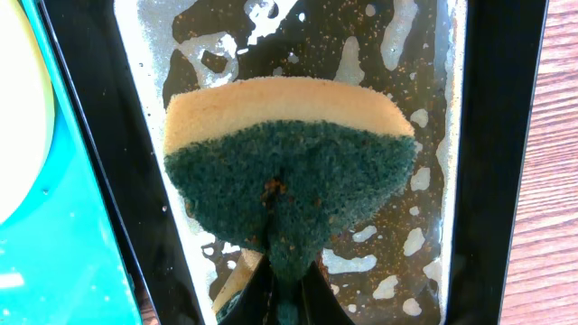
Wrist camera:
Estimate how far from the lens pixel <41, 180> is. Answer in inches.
6.6 in, roughly.
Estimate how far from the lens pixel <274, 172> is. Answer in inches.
2.9 in, roughly.
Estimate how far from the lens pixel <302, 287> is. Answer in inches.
2.8 in, roughly.
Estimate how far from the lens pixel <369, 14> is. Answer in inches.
5.7 in, roughly.
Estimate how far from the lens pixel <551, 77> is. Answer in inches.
6.4 in, roughly.
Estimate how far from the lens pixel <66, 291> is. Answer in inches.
7.6 in, roughly.
